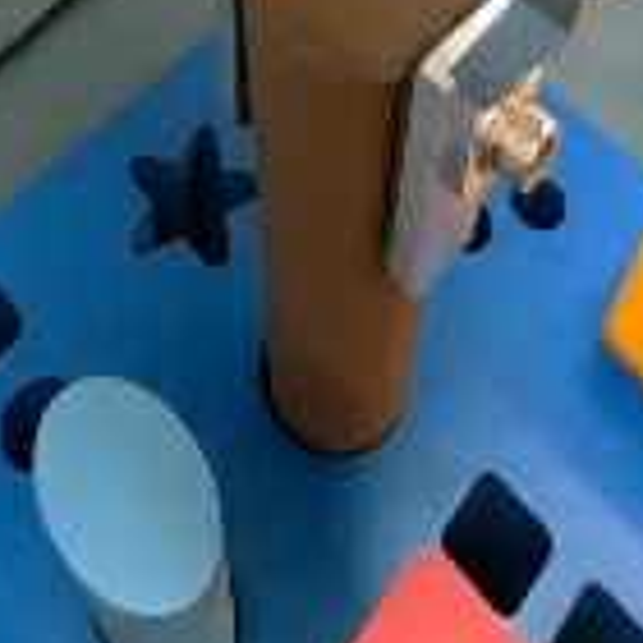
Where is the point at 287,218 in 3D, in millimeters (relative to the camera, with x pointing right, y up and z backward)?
(-7, 15, -137)

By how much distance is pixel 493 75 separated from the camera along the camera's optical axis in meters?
0.105

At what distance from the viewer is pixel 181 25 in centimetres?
34.0

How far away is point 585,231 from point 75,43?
236 mm

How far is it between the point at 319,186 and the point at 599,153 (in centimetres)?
15.6

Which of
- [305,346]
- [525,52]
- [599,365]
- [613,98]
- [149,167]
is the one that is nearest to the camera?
[525,52]

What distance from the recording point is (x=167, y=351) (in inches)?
8.12

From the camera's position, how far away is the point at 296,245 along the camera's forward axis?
14.0 centimetres

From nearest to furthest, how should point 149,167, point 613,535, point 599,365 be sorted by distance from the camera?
point 613,535 < point 599,365 < point 149,167

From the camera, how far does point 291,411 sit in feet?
0.606

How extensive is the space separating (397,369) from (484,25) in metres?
0.076

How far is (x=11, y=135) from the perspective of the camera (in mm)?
305

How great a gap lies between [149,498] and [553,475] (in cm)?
11.3

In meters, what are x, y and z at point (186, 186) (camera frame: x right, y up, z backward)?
(-0.046, 0.035, -0.244)

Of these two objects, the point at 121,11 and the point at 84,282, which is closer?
the point at 84,282

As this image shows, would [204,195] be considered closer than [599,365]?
No

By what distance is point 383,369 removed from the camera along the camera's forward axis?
168 mm

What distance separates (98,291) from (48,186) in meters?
0.038

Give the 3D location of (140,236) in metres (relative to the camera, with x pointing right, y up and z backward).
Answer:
(-0.058, 0.020, -0.228)

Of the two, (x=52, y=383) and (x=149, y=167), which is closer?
(x=52, y=383)

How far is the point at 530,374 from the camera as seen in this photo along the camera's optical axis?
209mm

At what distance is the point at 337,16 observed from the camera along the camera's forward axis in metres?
0.117

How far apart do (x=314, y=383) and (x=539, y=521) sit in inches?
2.70
